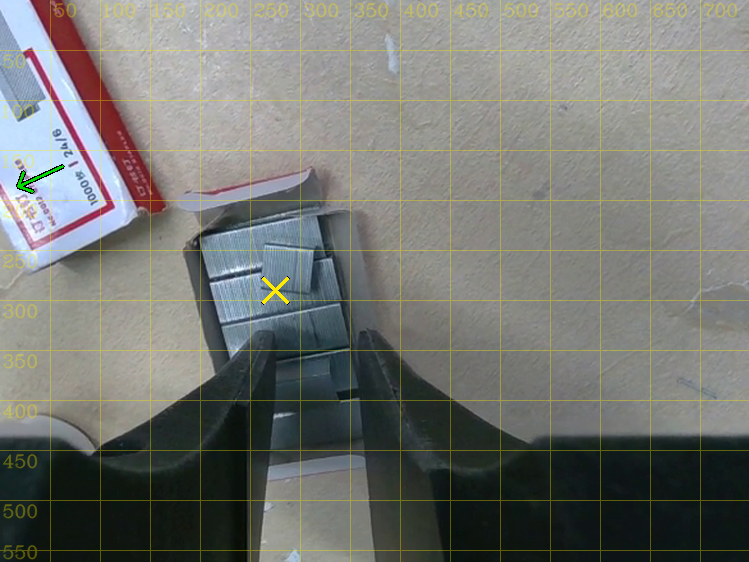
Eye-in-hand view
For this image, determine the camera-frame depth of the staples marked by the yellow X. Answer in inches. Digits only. 5.8
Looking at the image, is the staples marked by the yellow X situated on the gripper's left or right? left
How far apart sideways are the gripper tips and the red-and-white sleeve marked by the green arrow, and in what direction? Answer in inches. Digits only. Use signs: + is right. -3.0
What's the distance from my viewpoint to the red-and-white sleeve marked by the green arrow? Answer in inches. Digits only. 5.6
